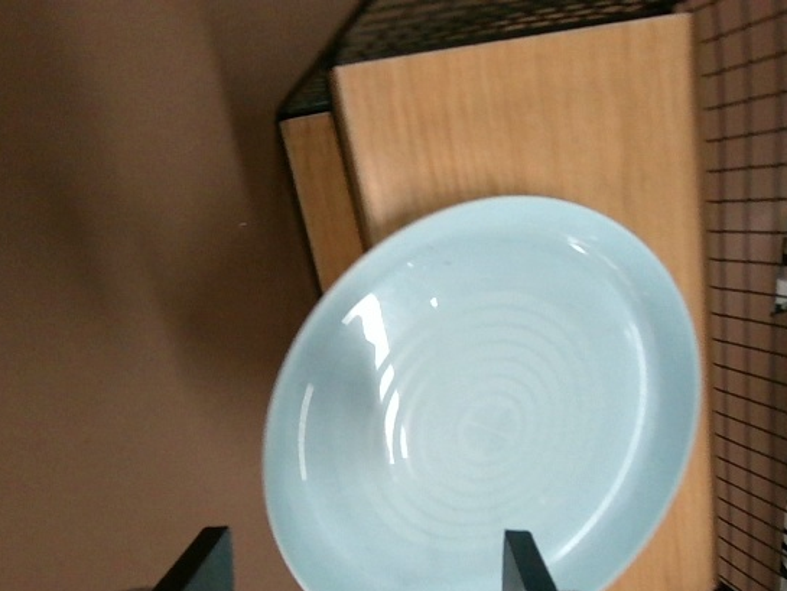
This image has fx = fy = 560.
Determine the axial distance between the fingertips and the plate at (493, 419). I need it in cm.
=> 6.4 cm
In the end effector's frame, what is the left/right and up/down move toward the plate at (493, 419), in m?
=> right 0.045 m, then up 0.024 m
